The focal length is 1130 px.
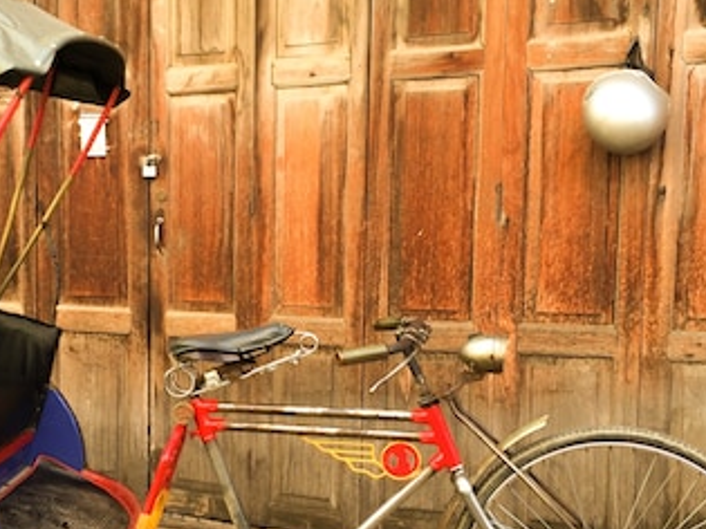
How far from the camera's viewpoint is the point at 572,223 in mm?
4622

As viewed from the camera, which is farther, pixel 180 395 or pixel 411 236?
pixel 411 236

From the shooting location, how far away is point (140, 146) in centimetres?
526

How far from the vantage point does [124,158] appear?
529 centimetres

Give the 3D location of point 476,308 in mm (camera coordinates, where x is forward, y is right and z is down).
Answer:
(4738, 503, 184)

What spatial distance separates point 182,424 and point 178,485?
1915 millimetres

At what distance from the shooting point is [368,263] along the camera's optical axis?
193 inches

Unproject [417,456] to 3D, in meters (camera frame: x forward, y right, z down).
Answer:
(3.45, 0.20, 0.58)

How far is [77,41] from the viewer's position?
319 cm

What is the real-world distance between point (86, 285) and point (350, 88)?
1.59 m

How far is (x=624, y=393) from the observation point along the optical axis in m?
4.57

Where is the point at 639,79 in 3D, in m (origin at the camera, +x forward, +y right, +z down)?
(4.39, 1.05, -0.67)

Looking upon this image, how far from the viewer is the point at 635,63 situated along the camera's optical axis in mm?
4467

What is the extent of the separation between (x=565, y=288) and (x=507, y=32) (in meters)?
1.04

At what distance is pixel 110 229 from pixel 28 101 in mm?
736

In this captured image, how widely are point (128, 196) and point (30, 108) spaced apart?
26.0 inches

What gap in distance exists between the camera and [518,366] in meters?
4.70

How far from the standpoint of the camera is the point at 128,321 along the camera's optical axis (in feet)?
17.3

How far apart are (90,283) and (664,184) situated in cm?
261

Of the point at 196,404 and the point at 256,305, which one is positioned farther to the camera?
the point at 256,305
